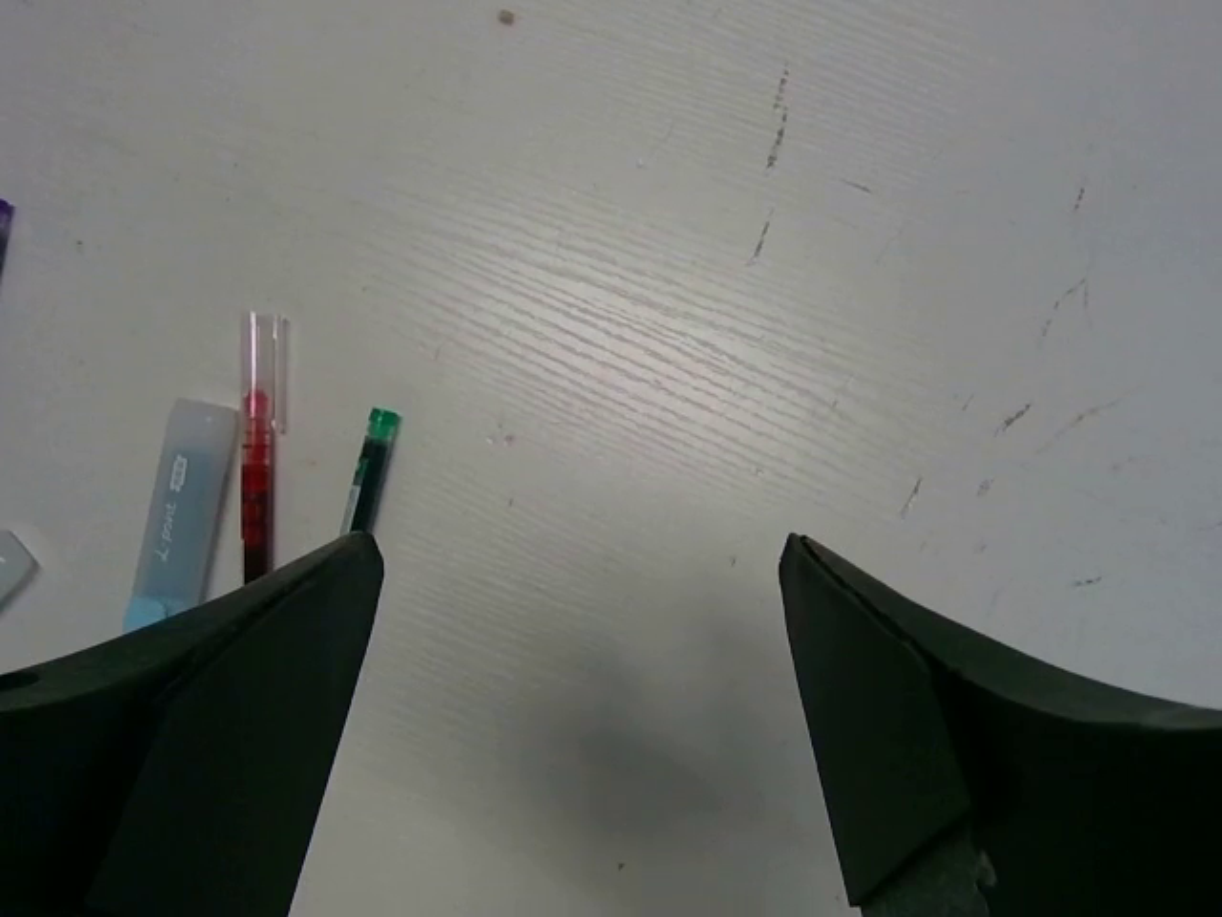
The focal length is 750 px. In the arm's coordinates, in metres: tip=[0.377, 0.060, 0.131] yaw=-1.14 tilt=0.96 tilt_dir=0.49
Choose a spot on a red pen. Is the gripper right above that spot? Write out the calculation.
Red pen: at (254, 469)
Where the gripper would land: (624, 541)
Gap right in the picture ≈ -0.136 m
Gap up in the picture ≈ 0.025 m
Picture right, in the arm's axes = (cos(yaw), sin(yaw)) = (cos(-1.14), sin(-1.14)) = (0.418, -0.909)
Picture up, in the arm's axes = (-sin(yaw), cos(yaw)) = (0.909, 0.418)
Move = gap right × picture right + gap up × picture up = -0.136 × (0.418, -0.909) + 0.025 × (0.909, 0.418) = (-0.034, 0.134) m
Target = tip + move = (0.377, 0.060) + (-0.034, 0.134) = (0.343, 0.194) m
Length of the move = √((-0.034)² + 0.134²) = 0.138 m
Lined up (within 0.02 m)? 0.138 ≥ 0.02, so no
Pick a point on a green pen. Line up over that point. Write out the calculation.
Green pen: at (367, 469)
Where the gripper would land: (624, 541)
Gap right in the picture ≈ -0.093 m
Gap up in the picture ≈ 0.025 m
Picture right, in the arm's axes = (cos(yaw), sin(yaw)) = (cos(-1.14), sin(-1.14)) = (0.418, -0.909)
Picture up, in the arm's axes = (-sin(yaw), cos(yaw)) = (0.909, 0.418)
Move = gap right × picture right + gap up × picture up = -0.093 × (0.418, -0.909) + 0.025 × (0.909, 0.418) = (-0.016, 0.095) m
Target = tip + move = (0.377, 0.060) + (-0.016, 0.095) = (0.361, 0.155) m
Length of the move = √((-0.016)² + 0.095²) = 0.096 m
Lined up already (within 0.02 m)? 0.096 ≥ 0.02, so no
